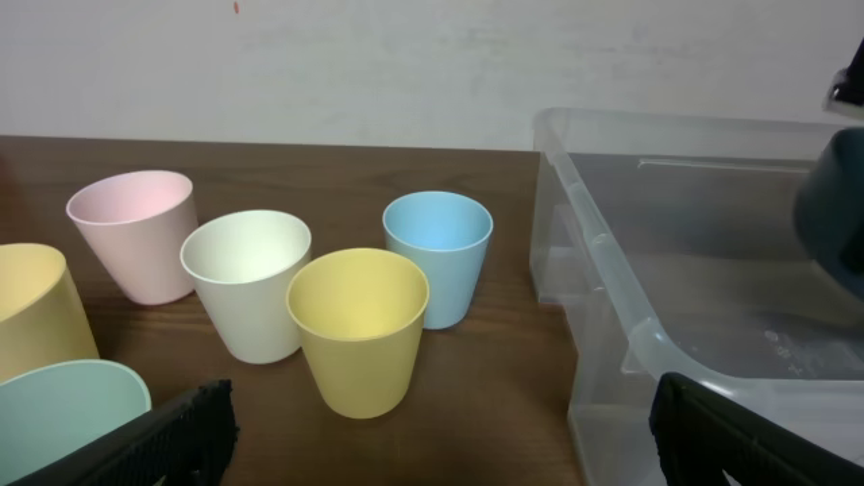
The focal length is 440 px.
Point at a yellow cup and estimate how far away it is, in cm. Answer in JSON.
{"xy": [358, 292], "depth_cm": 27.9}
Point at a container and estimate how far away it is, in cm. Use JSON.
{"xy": [685, 282], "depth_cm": 38.7}
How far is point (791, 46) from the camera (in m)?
0.544
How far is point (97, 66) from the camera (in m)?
0.532
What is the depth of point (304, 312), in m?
0.249
